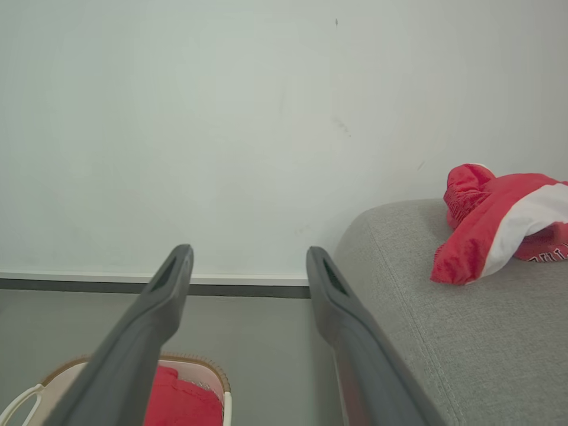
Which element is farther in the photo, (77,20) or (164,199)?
(164,199)

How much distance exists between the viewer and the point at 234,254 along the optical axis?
2.303 feet

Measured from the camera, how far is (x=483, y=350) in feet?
0.778

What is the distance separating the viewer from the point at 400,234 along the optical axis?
0.399 metres

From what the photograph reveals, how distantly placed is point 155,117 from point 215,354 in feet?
1.670

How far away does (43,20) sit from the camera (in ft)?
1.562

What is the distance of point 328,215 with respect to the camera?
2.138 feet

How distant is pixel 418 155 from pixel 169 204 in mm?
528

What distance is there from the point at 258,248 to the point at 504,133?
1.761 feet

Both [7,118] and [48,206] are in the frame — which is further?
[48,206]

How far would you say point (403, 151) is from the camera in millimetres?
589

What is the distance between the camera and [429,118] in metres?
0.562

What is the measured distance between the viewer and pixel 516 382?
210mm

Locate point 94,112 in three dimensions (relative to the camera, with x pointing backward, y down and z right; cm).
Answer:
(-54.9, -20.2, -37.9)

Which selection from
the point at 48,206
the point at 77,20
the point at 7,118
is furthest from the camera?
the point at 48,206

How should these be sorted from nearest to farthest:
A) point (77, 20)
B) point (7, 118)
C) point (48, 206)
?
point (77, 20), point (7, 118), point (48, 206)

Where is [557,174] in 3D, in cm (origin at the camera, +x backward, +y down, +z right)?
(-60.4, -7.4, 53.3)

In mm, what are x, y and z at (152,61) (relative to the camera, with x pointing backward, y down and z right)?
(-513, -273, -238)

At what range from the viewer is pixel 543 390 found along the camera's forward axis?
20.1 centimetres

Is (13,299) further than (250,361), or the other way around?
(13,299)

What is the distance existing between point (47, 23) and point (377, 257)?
26.75 inches

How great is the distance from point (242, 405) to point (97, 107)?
64.0 centimetres

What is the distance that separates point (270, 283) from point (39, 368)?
21.96 inches
